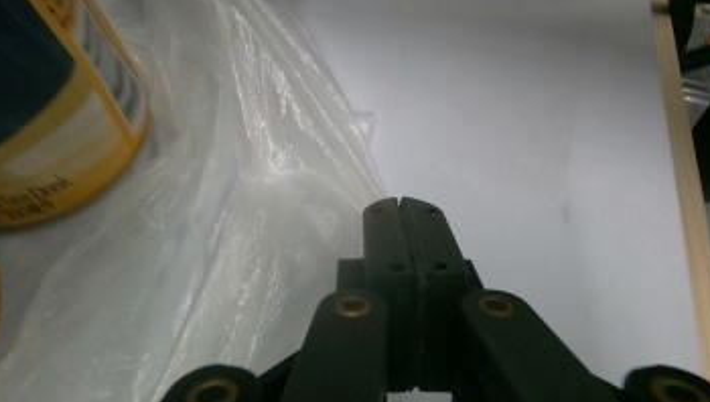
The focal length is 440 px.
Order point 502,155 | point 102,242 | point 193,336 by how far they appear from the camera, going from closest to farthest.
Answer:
point 193,336 < point 102,242 < point 502,155

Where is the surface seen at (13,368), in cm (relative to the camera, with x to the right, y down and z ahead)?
(-7.7, 3.8, 9.8)

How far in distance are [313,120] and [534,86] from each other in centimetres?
8.7

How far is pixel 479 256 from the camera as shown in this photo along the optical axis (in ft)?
0.417

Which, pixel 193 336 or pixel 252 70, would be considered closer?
pixel 193 336

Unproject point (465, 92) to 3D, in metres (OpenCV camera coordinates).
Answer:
(0.040, -0.039, 0.160)

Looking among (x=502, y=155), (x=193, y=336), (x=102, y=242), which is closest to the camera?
(x=193, y=336)

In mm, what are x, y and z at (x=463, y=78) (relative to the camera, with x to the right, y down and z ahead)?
(40, -45, 163)

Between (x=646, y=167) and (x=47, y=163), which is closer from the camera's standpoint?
(x=47, y=163)

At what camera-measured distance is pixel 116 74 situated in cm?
11.1

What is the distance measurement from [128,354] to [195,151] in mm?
54

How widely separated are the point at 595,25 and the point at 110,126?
0.190 meters

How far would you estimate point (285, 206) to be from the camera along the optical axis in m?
0.111

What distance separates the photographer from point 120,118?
113 mm

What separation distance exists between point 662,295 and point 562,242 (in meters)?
0.031

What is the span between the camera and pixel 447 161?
143 millimetres

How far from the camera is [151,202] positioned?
0.358 ft

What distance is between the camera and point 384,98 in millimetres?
154

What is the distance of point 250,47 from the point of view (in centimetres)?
15.4

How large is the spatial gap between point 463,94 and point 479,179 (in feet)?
0.119

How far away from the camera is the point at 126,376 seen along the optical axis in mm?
98

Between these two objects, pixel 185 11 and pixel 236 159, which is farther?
pixel 185 11

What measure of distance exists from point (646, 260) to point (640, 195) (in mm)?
24
